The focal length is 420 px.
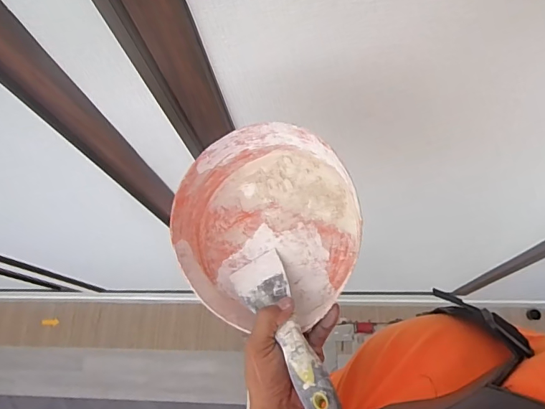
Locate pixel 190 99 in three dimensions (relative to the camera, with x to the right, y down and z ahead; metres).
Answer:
(-0.124, -0.159, 0.639)

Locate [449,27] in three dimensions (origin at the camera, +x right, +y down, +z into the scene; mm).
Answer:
(197, -196, 467)

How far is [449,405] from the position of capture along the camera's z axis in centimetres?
28.0

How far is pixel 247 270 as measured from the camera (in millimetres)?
481

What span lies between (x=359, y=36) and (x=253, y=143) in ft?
0.599

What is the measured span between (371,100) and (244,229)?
0.280 meters

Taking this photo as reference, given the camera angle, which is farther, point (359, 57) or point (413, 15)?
point (359, 57)

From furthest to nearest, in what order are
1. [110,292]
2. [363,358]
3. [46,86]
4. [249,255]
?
[110,292] > [46,86] > [249,255] > [363,358]

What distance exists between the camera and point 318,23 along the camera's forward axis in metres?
0.484

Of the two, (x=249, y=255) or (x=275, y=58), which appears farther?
(x=275, y=58)

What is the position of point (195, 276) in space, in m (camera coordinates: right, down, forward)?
(-0.083, 0.078, 0.456)

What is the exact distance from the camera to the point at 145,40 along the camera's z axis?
50.9 centimetres

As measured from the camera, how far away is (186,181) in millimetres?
463

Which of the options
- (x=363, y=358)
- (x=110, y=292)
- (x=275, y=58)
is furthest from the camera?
(x=110, y=292)

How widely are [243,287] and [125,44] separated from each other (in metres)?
0.323

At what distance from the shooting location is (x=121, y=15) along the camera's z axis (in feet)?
1.546

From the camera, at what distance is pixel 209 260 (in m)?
0.497

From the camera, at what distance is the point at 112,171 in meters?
0.867

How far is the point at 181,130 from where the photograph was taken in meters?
0.701

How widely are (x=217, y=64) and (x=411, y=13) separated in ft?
0.782

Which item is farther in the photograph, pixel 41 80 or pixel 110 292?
pixel 110 292

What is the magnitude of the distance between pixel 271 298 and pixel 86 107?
1.371 ft

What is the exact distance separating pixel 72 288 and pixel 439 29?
225.8 centimetres
